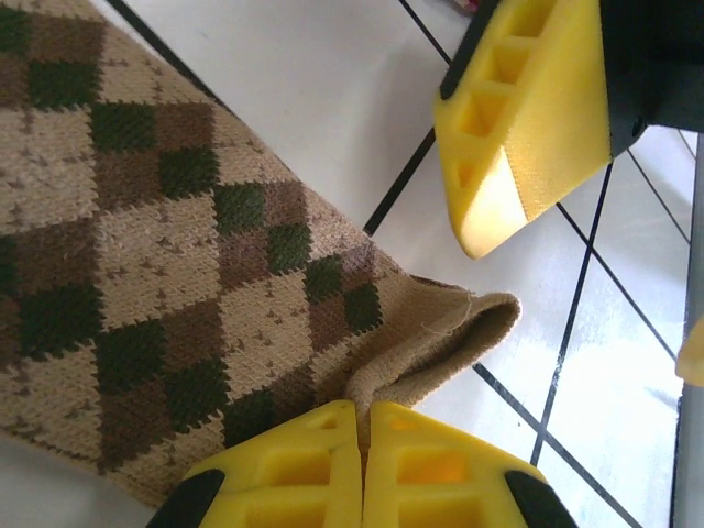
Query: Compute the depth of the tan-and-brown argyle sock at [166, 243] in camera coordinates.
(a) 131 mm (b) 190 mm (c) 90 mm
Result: c
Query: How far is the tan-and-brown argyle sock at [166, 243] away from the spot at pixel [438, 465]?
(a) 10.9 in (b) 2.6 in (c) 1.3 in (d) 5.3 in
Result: b
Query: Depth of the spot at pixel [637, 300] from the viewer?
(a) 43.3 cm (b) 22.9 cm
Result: b
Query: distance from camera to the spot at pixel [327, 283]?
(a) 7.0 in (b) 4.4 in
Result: b
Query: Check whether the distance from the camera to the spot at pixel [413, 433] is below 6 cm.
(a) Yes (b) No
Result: b
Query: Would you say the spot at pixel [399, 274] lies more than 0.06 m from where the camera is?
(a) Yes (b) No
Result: a
